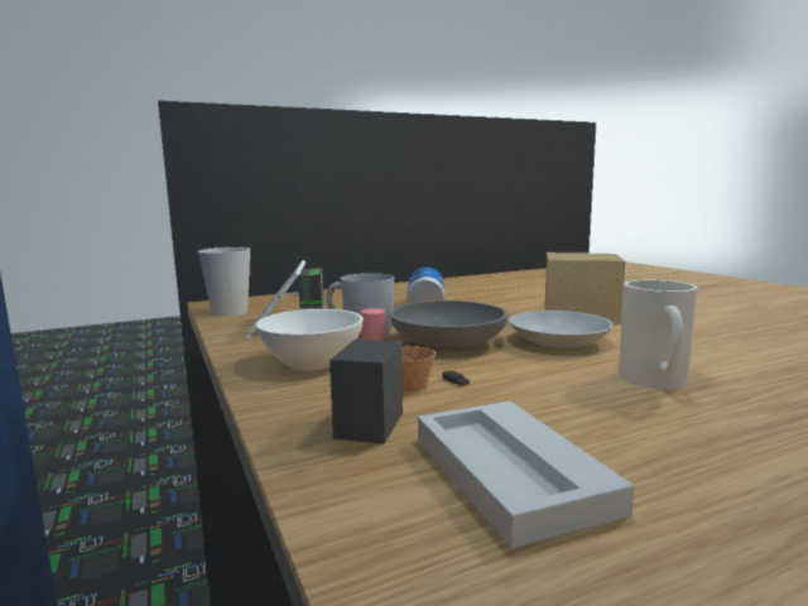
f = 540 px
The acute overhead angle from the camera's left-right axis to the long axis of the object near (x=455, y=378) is 60°.
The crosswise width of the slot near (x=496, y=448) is 4 centimeters.
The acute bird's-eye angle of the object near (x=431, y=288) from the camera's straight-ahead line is 3°.
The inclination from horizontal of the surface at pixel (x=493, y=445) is 0°.
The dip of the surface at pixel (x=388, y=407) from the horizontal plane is 90°.
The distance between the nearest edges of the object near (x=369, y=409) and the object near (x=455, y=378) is 9 centimeters.
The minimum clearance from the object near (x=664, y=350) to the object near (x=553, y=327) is 5 centimeters.
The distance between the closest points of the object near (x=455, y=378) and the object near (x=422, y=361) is 2 centimeters.
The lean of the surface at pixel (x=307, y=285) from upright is 0°.
